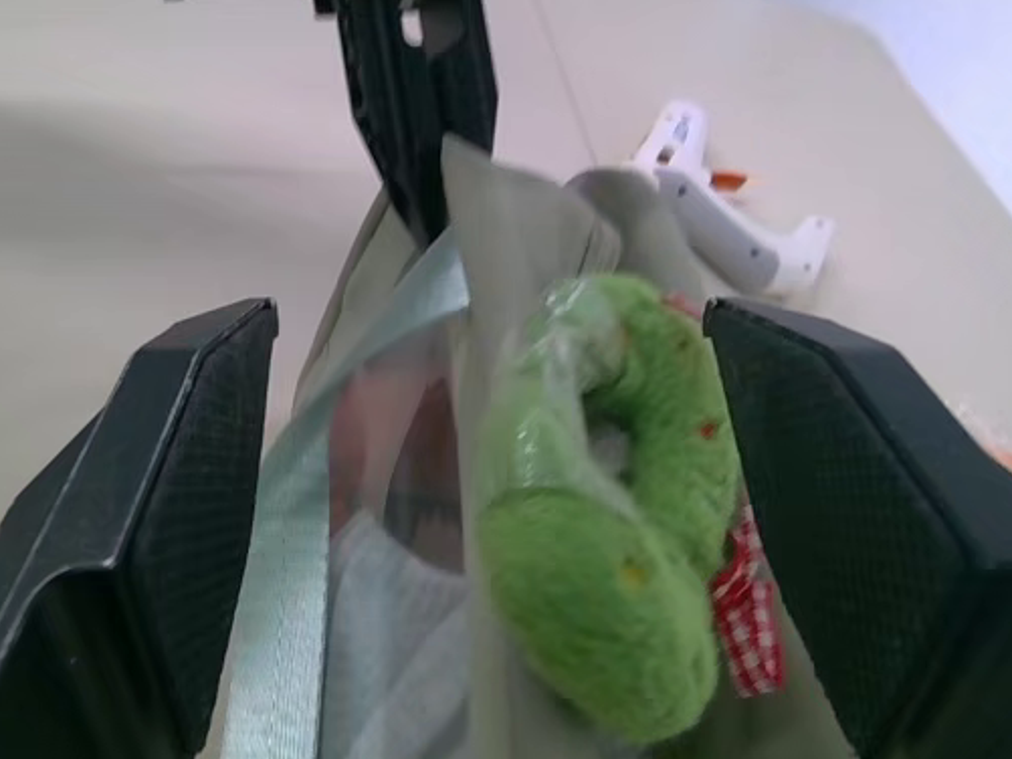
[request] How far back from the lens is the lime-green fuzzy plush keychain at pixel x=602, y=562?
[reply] Close to 3.8 inches.
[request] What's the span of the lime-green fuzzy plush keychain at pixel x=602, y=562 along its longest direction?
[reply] I'd say 2.6 inches.
